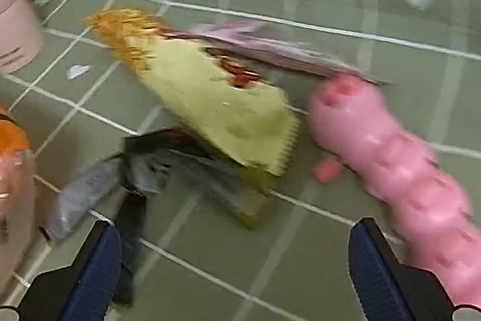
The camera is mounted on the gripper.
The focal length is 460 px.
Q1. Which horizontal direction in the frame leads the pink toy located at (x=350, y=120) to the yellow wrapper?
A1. Left

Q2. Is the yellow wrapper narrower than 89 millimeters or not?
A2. Yes

